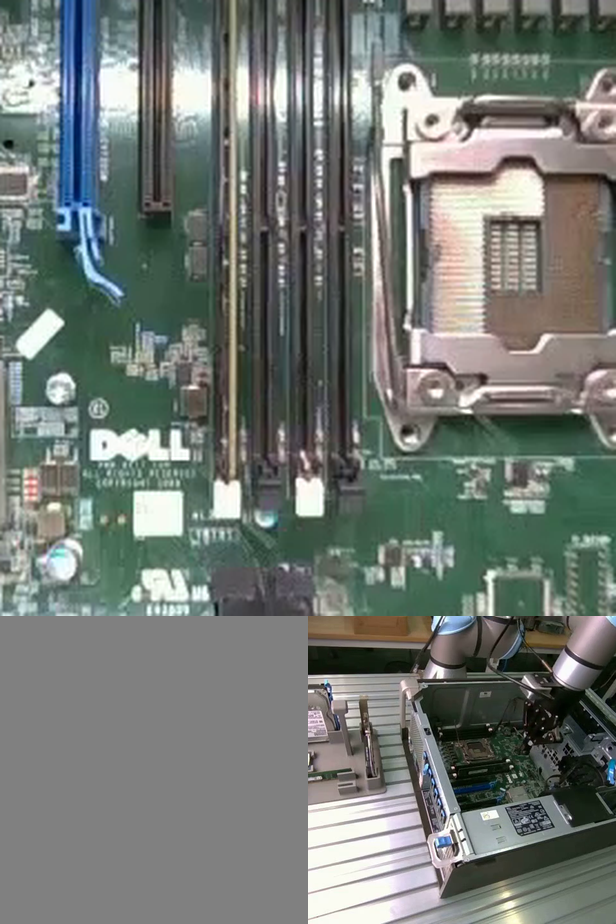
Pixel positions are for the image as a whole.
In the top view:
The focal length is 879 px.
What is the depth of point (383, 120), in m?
0.23
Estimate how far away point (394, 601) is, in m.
0.23
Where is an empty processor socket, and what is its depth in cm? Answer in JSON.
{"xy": [519, 252], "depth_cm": 23.4}
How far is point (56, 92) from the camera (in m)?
0.23
